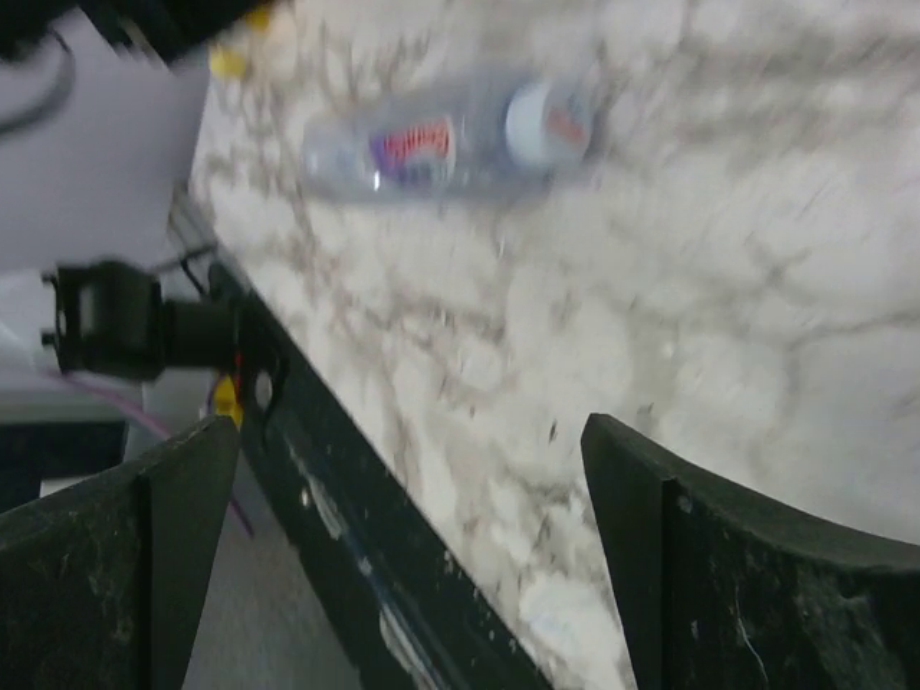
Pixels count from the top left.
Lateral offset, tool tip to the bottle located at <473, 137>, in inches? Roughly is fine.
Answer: 1 in right
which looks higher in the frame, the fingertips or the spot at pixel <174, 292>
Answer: the spot at pixel <174, 292>
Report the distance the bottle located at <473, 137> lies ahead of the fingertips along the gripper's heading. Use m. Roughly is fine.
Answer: 0.14 m
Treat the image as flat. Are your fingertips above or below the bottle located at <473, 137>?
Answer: below
